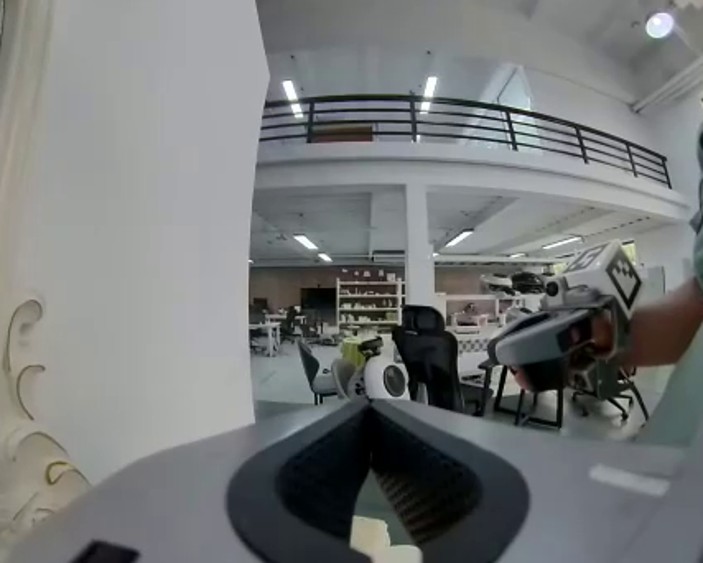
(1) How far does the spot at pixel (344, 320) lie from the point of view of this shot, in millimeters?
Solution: 5234
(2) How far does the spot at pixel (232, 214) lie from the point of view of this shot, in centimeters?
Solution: 64.6
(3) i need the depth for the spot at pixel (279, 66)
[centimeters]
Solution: 376.9
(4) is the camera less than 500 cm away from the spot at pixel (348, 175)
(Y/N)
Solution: Y
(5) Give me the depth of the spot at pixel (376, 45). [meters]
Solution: 3.245
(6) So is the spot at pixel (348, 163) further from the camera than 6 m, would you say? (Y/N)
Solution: N
